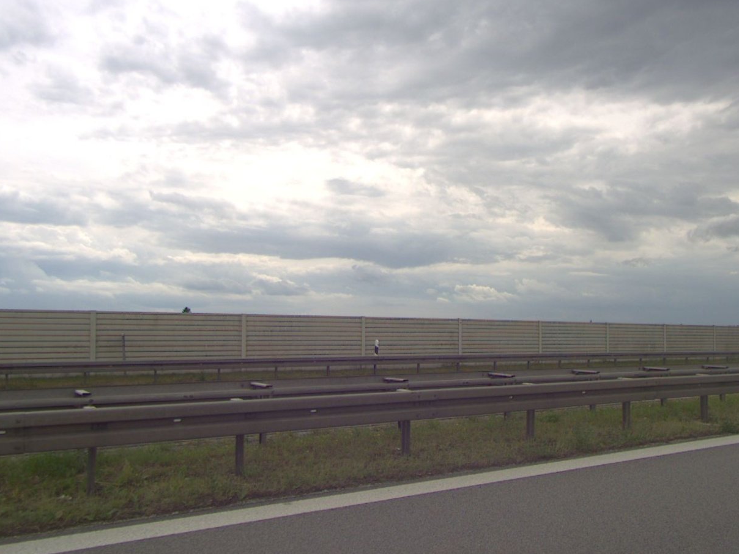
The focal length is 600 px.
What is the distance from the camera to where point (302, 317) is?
2232 centimetres

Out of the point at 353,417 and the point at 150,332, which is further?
the point at 150,332

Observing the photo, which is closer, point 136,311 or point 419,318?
point 136,311

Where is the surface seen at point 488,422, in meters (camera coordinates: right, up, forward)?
(1.64, -1.95, 8.35)

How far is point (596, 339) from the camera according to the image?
3159 cm

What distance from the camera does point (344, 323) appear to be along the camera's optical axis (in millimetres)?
23260

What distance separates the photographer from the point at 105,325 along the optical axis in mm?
18569

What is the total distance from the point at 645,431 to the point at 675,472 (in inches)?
83.6

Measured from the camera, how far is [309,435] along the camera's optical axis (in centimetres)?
717

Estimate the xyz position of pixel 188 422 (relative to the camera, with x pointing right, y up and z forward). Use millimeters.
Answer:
(-1547, -1191, 4992)

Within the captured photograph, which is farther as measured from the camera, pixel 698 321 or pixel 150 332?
pixel 698 321

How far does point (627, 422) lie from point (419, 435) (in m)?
3.37

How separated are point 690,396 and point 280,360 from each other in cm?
1233

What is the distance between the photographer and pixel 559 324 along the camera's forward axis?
30.1 m

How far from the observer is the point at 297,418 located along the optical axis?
5.62 meters

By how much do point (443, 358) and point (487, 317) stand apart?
10.2 ft

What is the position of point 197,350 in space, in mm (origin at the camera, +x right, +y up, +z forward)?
(-5871, -2395, 20065)

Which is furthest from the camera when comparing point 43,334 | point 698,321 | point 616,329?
point 698,321

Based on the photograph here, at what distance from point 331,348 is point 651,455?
16.9m

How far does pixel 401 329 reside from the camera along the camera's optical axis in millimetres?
24743

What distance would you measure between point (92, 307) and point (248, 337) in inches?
208

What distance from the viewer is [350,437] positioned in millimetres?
7186

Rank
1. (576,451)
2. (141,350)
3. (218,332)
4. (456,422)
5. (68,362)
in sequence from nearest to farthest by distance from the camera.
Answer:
(576,451) < (456,422) < (68,362) < (141,350) < (218,332)
